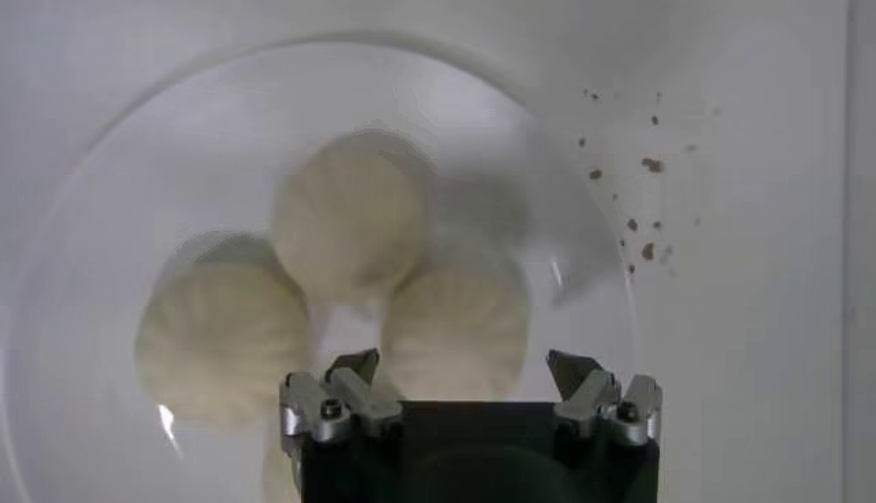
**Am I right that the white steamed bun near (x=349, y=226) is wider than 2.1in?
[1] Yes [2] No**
1

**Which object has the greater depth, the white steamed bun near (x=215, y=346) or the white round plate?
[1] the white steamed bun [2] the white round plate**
2

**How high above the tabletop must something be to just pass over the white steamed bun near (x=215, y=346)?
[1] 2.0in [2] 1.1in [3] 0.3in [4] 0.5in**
1

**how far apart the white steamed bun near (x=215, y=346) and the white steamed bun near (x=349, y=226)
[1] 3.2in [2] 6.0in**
1

